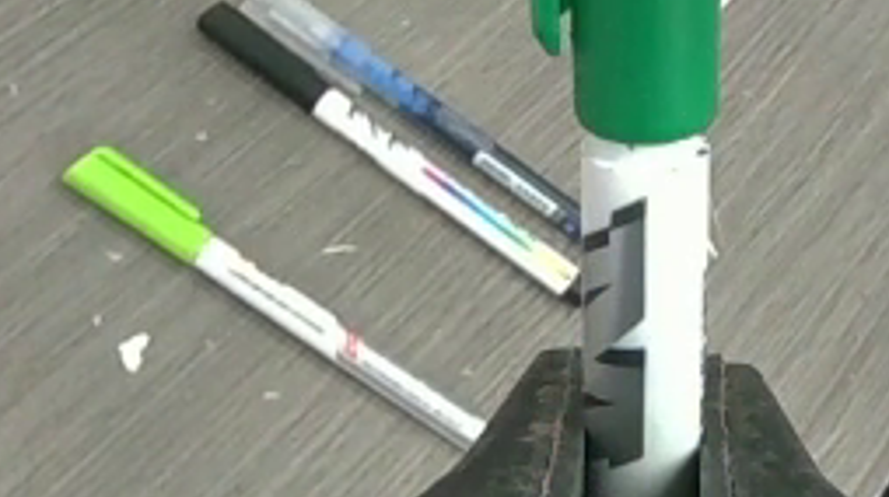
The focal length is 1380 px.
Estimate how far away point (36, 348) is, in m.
0.350
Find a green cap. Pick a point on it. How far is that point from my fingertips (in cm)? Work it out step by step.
Where the fingertips would meet: at (630, 386), depth ≈ 14.9 cm
Green cap: at (110, 180), depth ≈ 36.7 cm
Forward = object depth - fingertip depth = 36.7 - 14.9 = 21.8 cm
Right of the fingertips ≈ -14.3 cm
Down from the fingertips ≈ -3.0 cm
Distance = √(forward² + right² + down²) = √(21.8² + (-14.3)² + (-3.0)²) = 26.2 cm
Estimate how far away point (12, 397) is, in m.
0.343
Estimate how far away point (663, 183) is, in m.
0.103
